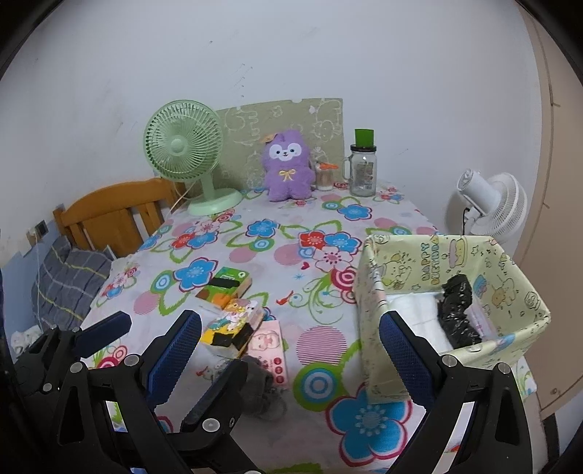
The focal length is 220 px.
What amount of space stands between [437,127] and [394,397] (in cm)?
81.2

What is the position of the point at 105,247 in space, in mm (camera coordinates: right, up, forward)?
(-917, 12, 844)

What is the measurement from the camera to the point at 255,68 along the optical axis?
0.512 m

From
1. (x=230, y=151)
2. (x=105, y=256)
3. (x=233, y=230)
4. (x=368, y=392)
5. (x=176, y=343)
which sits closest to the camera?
(x=176, y=343)

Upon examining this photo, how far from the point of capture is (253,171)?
0.707 m

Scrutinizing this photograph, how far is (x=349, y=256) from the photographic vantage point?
374 mm

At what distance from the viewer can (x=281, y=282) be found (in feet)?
1.117

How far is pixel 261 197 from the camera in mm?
652

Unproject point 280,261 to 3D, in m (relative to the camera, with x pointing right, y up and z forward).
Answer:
(-0.015, -0.020, 0.382)

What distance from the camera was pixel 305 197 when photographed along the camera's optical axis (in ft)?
1.981

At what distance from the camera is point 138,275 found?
38.3 cm

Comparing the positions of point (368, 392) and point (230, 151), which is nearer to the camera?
point (368, 392)

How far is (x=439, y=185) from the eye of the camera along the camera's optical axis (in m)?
0.685

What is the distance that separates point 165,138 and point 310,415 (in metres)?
0.586

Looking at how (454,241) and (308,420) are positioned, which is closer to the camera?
(308,420)

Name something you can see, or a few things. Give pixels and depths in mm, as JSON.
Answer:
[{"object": "white cloth", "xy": [412, 310], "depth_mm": 198}, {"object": "box", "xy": [456, 255], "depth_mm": 229}, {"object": "worktop", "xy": [233, 255], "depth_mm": 409}]

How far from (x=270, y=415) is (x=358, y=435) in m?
0.087

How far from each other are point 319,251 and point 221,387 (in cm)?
33.1
